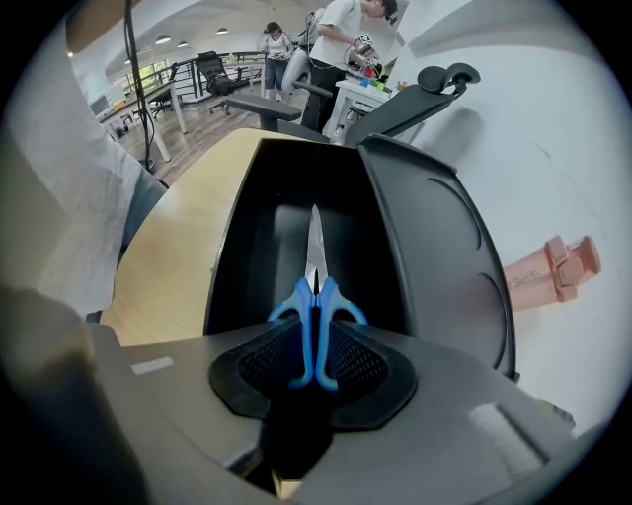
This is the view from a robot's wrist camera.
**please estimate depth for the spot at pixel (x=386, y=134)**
416 mm

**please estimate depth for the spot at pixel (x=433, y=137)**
582 mm

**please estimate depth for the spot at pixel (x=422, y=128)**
693 mm

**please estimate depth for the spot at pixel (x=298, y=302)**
101 mm

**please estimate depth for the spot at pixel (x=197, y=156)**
1015 mm

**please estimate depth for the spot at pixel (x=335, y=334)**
88 mm

